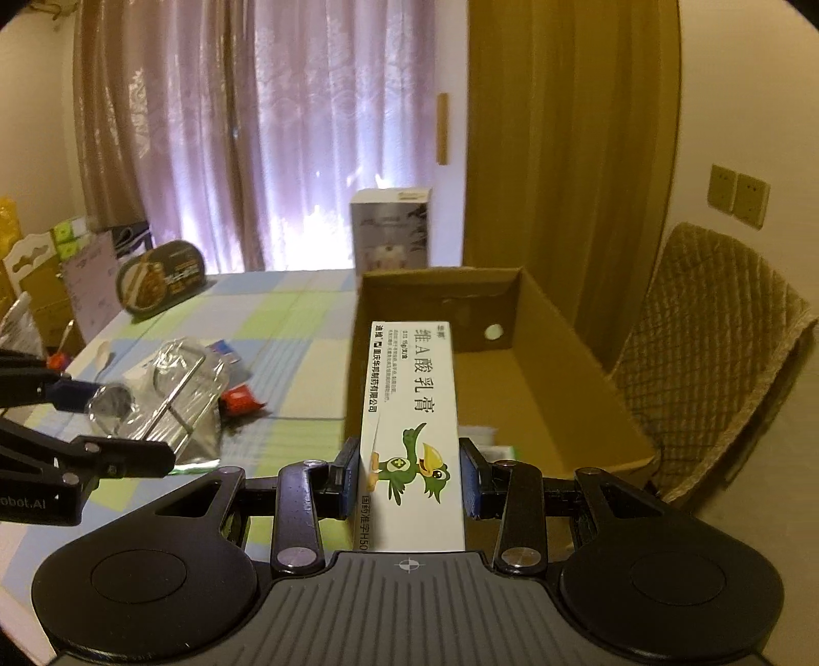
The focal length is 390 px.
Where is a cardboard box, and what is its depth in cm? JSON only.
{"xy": [390, 232], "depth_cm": 63.5}
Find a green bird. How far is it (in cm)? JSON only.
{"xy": [399, 470], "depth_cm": 12.7}
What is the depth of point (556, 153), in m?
0.677
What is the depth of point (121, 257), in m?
1.286
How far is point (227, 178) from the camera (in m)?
1.398
